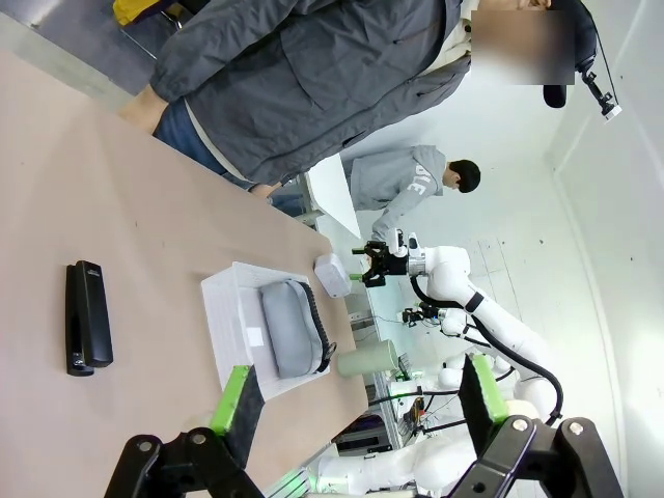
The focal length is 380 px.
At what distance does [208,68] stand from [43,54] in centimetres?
122.6

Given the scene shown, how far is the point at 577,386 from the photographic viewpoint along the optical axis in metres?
2.92

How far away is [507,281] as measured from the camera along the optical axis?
3.37 metres

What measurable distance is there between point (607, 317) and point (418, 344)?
190.9 cm

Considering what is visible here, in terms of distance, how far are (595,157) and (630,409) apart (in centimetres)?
236.4

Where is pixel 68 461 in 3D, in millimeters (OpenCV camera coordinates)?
(-263, 207, 268)

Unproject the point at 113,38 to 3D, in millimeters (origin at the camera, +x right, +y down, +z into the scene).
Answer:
(-1153, -1139, 1514)

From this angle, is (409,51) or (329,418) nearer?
(409,51)

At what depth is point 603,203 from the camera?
2617mm

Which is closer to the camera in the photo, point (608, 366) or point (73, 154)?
point (73, 154)

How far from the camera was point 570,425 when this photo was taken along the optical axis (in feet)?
0.28

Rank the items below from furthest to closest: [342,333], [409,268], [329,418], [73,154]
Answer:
[342,333] > [409,268] > [329,418] > [73,154]

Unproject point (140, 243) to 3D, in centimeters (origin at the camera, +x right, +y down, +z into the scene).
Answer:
(-26.7, -1.6, 47.8)

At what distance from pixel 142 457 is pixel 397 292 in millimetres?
2709

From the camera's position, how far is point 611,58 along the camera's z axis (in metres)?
1.84

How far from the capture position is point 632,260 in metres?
2.36

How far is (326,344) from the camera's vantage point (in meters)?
0.72

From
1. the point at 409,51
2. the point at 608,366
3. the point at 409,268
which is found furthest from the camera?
the point at 608,366

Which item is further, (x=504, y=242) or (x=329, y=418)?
(x=504, y=242)

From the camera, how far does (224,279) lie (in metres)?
0.56

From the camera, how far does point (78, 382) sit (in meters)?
0.32

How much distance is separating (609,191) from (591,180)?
0.26 meters

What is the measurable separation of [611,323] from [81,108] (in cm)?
392.3
